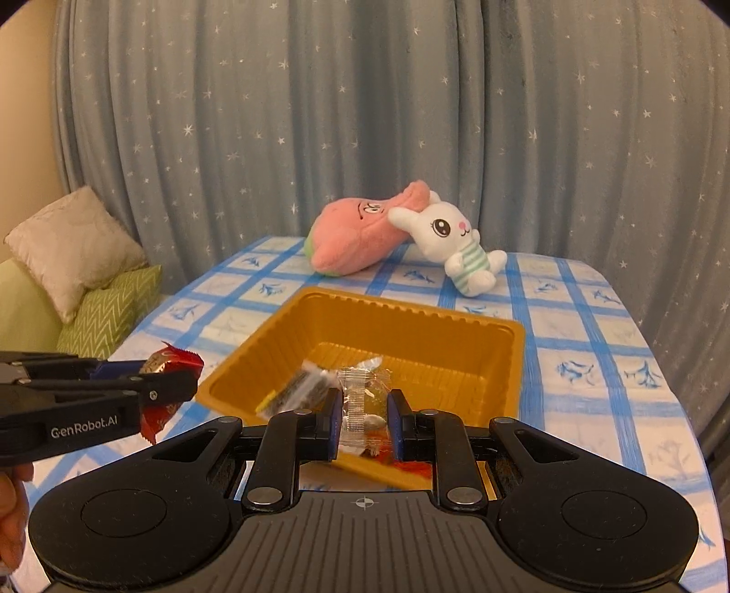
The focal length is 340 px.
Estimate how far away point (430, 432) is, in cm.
9.3
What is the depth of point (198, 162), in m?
0.80
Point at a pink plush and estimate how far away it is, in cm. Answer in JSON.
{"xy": [351, 235], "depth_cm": 53.4}
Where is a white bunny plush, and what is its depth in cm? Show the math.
Location: (442, 231)
Edge pixels: (421, 211), (494, 284)
Span in the image = sqrt((494 - 421)^2 + (284 - 211)^2) = 103 px
Physical span ≈ 15.3 cm
Depth = focal length * physical span / span in the image = 340 * 15.3 / 103 = 50.5 cm
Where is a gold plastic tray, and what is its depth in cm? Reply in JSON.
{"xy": [460, 363], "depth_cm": 37.0}
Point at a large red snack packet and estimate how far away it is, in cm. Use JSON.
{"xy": [158, 361], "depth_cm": 17.5}
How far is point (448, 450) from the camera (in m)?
0.07
